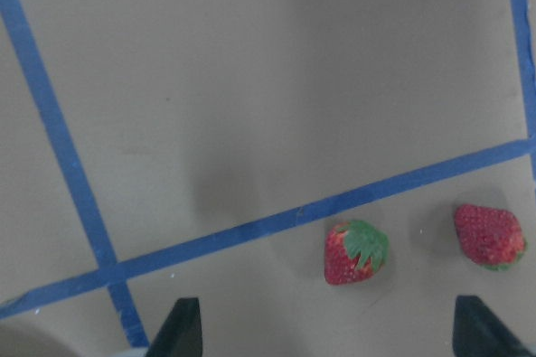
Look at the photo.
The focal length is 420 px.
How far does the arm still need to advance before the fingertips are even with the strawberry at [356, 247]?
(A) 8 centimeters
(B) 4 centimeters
(B) 4 centimeters
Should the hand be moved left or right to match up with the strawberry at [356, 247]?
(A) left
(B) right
(B) right
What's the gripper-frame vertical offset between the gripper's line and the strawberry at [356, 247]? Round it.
Up: 1 centimeter.
